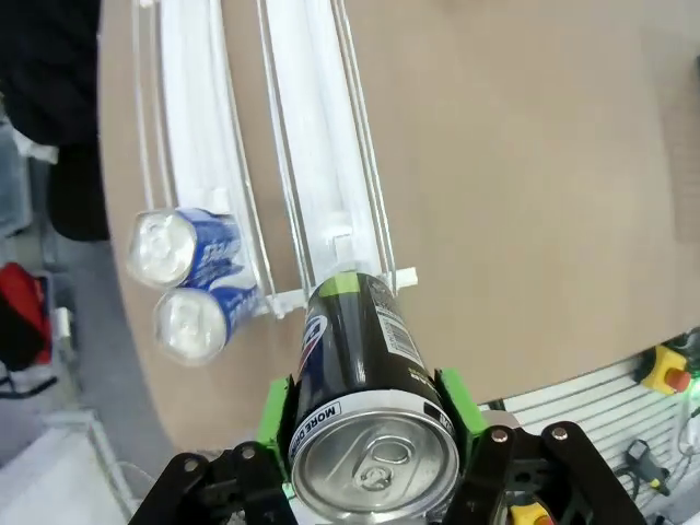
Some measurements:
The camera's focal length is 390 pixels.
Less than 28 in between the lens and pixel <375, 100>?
yes
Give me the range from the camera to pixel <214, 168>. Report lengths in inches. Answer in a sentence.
Along the camera's viewing axis, pixel <214, 168> is 13.9 in out.
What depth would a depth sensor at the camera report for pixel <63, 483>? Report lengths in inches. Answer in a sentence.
Judging by eye, pixel <63, 483> is 41.0 in from the camera.
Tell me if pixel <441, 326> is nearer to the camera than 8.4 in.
no
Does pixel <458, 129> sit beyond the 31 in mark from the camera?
no
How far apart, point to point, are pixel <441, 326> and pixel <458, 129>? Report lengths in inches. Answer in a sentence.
The segment joining pixel <441, 326> and pixel <458, 129> has a length of 8.0 in.
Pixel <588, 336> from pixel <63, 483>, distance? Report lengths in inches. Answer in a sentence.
From pixel <588, 336> to pixel <63, 483> it is 65.1 in.
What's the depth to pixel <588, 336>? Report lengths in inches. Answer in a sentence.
The distance between the lens and pixel <588, 336> is 16.5 in.
